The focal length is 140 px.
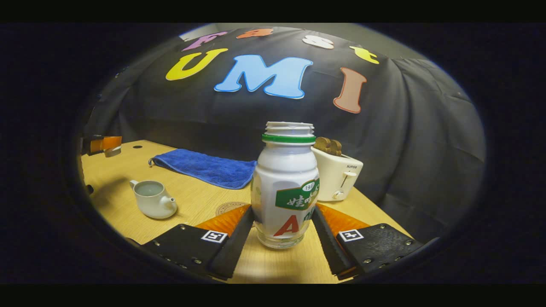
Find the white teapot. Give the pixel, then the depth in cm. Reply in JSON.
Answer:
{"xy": [151, 199], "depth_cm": 15.5}

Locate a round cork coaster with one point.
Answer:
[230,207]

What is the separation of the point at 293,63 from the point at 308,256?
713mm

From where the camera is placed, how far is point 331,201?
0.39 metres

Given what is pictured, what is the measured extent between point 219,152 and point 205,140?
0.09m

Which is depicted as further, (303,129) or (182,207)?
(182,207)

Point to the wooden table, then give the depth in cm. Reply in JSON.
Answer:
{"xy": [192, 200], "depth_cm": 26.5}

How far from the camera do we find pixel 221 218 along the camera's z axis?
11.0 centimetres

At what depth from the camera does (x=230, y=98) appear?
522mm

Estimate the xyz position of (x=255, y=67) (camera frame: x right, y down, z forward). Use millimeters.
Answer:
(-58, -483, 459)

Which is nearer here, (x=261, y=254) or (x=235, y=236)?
(x=235, y=236)

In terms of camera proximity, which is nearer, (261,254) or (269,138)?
(269,138)

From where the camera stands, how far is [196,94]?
51.5 cm

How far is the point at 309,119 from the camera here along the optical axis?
54.0cm

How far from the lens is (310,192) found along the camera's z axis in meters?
0.11

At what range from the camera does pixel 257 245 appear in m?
0.18

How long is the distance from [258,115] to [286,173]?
51.5cm

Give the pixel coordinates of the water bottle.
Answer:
[285, 187]

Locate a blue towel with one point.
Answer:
[204, 167]

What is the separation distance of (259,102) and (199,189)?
0.44 meters

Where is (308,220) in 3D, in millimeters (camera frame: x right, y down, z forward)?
(38, 58, 123)

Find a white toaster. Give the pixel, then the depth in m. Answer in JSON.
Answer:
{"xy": [339, 178], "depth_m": 0.347}

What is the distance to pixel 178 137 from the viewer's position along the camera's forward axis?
1.952 ft
